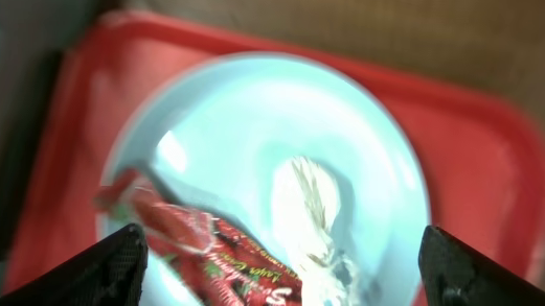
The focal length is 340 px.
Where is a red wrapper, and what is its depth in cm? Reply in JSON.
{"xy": [226, 267], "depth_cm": 19.6}
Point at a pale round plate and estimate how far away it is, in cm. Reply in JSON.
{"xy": [263, 108], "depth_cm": 20.6}
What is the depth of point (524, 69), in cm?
20.0
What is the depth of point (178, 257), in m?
0.197
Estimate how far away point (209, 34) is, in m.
0.208
